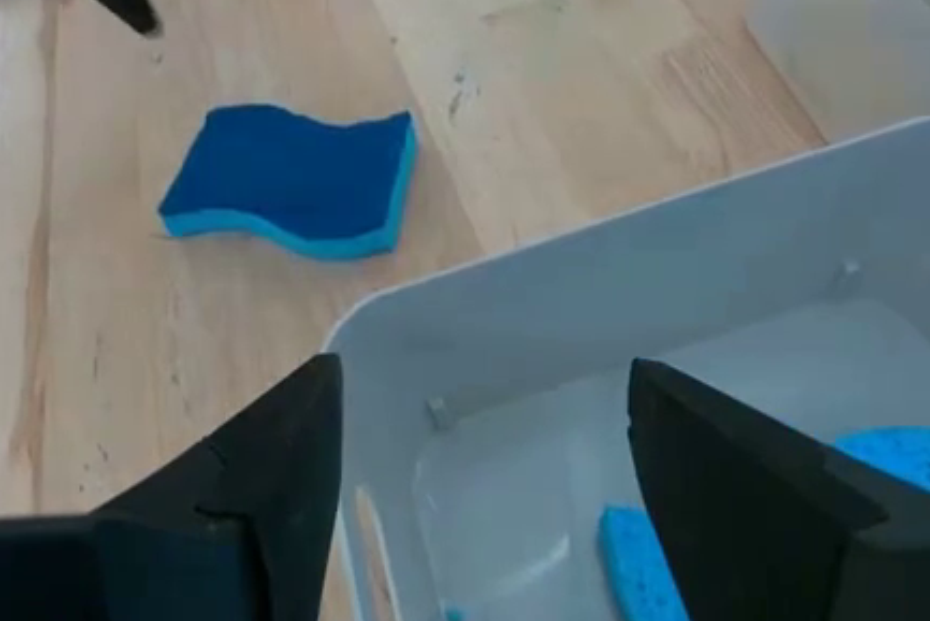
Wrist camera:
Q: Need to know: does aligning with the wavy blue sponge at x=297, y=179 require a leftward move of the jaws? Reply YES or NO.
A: YES
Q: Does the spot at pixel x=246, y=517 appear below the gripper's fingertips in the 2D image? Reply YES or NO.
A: YES.
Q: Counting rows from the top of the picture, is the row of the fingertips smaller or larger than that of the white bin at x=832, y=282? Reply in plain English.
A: The row number is larger for the fingertips.
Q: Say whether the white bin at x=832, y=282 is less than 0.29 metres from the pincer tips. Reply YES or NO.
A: YES
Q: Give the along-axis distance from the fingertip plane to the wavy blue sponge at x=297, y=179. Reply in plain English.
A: For the fingertips to be even with the wavy blue sponge at x=297, y=179, the arm must advance 20.1 centimetres.
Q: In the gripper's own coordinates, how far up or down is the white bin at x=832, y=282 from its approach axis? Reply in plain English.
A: For the arm to point straight at the white bin at x=832, y=282, its up/down shift in the gripper frame is 2.9 centimetres down.
